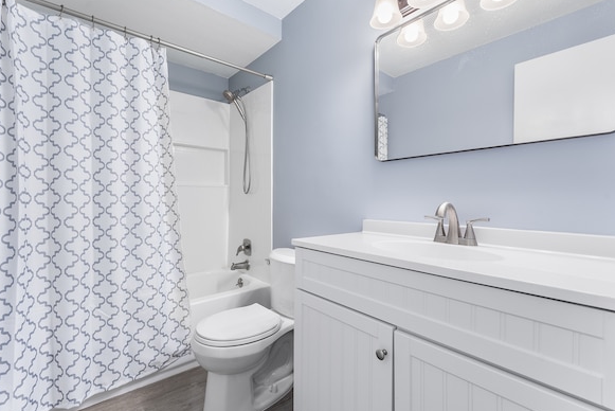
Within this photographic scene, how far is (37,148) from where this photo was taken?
4.23ft

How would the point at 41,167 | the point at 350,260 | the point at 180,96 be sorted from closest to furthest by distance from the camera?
the point at 350,260
the point at 41,167
the point at 180,96

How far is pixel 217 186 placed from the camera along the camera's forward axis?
2.62 m

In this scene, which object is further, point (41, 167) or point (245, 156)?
point (245, 156)

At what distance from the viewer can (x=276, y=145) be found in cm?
212

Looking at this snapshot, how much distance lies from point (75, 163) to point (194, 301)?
3.35 feet

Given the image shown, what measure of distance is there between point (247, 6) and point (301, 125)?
34.2 inches

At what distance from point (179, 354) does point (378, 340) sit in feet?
4.44

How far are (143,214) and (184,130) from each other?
1094 mm

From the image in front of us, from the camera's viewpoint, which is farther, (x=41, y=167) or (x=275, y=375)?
(x=275, y=375)

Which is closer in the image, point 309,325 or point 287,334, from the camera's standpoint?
point 309,325

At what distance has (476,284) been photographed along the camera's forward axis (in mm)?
645

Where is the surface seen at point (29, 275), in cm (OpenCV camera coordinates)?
(-126, 32, 126)

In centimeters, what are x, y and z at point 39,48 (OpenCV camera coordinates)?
(-127, -75, 131)

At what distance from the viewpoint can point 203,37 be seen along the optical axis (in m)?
2.01

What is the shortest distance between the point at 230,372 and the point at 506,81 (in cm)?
169

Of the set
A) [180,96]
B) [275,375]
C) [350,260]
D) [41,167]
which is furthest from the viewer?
[180,96]

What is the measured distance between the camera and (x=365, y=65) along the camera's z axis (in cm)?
147

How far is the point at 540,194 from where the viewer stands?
95cm

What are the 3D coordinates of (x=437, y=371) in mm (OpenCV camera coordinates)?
(331, 421, 718)

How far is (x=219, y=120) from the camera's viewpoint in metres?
2.60

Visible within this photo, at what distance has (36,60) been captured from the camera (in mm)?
1297

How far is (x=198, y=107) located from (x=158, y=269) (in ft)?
4.96
